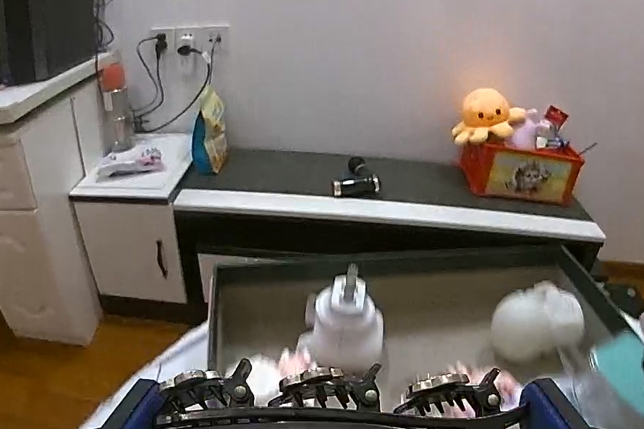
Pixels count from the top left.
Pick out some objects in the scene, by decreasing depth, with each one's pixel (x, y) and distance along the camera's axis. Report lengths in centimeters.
red box: [493, 168]; 116.8 cm
orange octopus plush toy: [485, 111]; 112.0 cm
white round figurine: [527, 325]; 28.7 cm
white round figurine: [346, 332]; 27.0 cm

